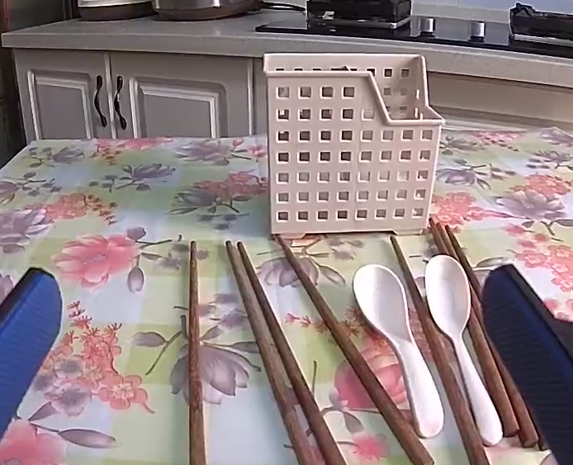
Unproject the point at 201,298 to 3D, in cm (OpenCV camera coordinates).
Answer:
(-6.2, 5.0, 37.5)

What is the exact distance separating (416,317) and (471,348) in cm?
4.9

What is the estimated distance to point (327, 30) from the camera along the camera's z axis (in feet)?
3.238

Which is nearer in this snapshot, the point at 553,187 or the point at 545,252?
the point at 545,252

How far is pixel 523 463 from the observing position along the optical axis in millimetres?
238

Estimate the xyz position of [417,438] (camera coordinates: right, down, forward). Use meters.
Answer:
(0.070, 0.114, 0.256)

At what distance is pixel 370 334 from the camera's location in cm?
34.2

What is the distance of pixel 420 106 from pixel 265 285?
0.218 metres

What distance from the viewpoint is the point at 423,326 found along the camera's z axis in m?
0.341

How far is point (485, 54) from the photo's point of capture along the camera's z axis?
0.790 metres

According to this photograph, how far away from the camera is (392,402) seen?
282mm

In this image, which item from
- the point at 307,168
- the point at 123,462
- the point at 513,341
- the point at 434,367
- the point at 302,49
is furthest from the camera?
the point at 302,49

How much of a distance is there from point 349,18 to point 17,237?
88.8 cm

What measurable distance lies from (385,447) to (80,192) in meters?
0.417

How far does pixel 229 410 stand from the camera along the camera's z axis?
0.926 ft

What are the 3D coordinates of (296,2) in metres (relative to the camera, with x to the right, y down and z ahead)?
(0.034, -0.693, 1.431)

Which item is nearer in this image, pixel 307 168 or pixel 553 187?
pixel 307 168

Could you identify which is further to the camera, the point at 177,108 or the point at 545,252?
the point at 177,108

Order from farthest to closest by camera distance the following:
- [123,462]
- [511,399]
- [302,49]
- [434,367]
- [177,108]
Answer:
[177,108] → [302,49] → [434,367] → [511,399] → [123,462]

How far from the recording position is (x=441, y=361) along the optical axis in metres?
0.309

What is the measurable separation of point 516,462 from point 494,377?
62 mm

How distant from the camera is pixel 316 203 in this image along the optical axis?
433mm

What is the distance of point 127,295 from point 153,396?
0.107 metres
